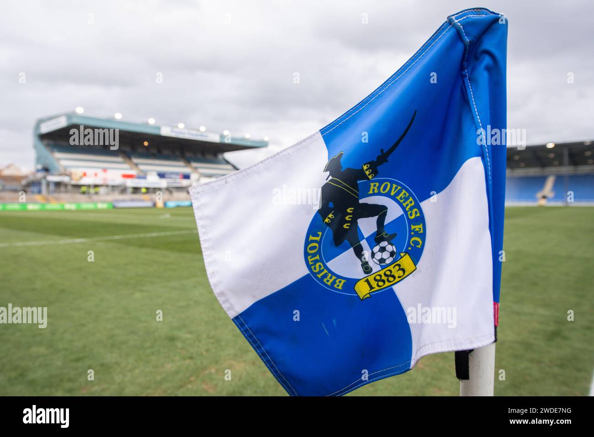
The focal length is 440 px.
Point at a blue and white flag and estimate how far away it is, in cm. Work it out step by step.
Pixel: (374, 222)
Edges: (264, 362), (505, 20)
Apparent span = √((505 - 264)² + (362 - 20)²) = 418 px
Actual span ≈ 50.0 cm
Distance = focal length × actual span / apparent span = 440 × 50.0 / 418 = 52.6 cm
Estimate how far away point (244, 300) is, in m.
0.53
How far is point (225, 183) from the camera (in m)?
0.54
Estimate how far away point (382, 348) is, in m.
0.54
